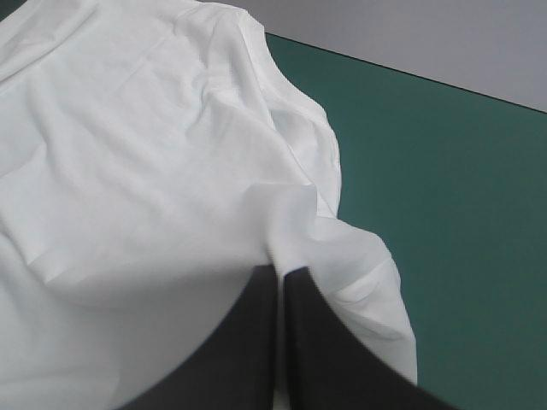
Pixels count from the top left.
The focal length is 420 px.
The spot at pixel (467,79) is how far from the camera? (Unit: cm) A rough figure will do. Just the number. 45
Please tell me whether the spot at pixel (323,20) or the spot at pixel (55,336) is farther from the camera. spot at pixel (323,20)
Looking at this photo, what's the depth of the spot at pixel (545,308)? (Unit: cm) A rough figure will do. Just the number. 34
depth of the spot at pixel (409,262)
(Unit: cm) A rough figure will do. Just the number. 36
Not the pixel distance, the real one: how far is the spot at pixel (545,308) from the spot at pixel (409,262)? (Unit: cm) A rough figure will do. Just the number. 11
